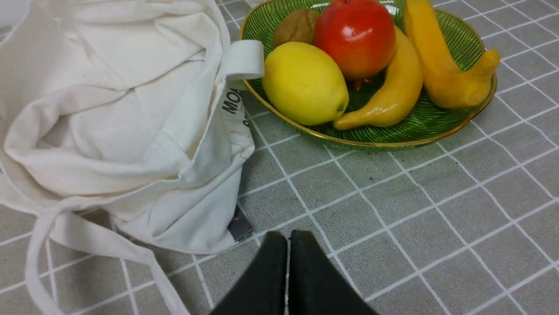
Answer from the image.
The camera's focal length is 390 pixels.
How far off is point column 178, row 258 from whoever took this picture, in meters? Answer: Approximately 0.287 meters.
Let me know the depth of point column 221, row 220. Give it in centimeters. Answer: Approximately 28.8 centimeters.
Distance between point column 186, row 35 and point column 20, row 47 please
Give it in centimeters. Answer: Approximately 13.5 centimeters.
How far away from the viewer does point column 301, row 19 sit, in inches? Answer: Approximately 15.4 inches.
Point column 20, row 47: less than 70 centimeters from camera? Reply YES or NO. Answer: YES.
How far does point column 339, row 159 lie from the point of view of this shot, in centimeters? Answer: Approximately 34.7 centimeters.
